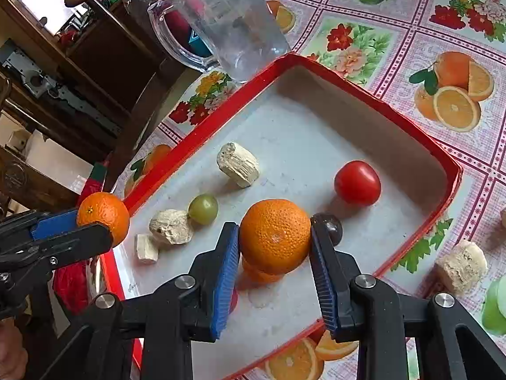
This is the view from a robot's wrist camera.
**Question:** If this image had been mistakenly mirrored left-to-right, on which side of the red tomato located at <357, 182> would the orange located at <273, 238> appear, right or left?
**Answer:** Right

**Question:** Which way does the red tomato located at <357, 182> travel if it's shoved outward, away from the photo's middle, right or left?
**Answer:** Right

